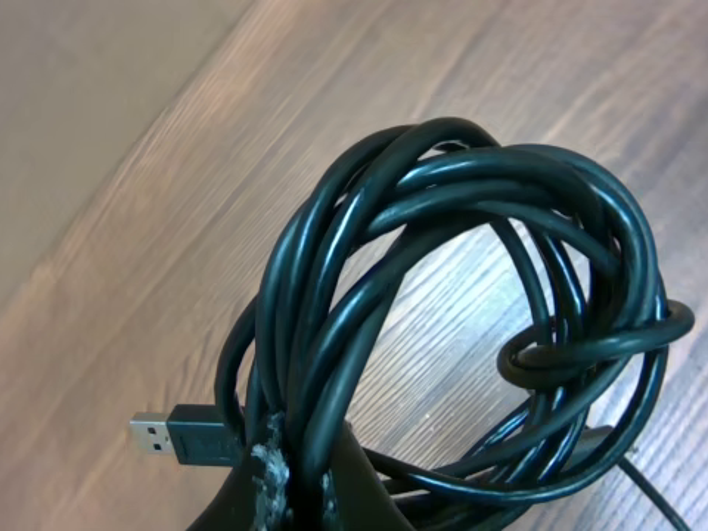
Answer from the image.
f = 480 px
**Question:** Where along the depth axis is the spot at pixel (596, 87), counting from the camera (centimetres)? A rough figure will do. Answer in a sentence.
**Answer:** The spot at pixel (596, 87) appears at a camera distance of 42 centimetres.

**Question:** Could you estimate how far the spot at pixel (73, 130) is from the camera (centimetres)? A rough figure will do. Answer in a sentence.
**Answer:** The distance between the lens and the spot at pixel (73, 130) is 50 centimetres.

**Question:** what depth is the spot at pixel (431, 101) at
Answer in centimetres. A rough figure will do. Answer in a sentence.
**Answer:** Looking through the camera, the spot at pixel (431, 101) is about 46 centimetres away.

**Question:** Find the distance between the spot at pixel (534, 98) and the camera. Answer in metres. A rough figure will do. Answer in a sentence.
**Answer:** The z-distance from the camera to the spot at pixel (534, 98) is 0.43 metres.

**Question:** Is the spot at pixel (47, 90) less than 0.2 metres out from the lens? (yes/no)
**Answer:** No

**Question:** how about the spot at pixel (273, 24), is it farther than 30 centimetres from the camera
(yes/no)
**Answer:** Yes

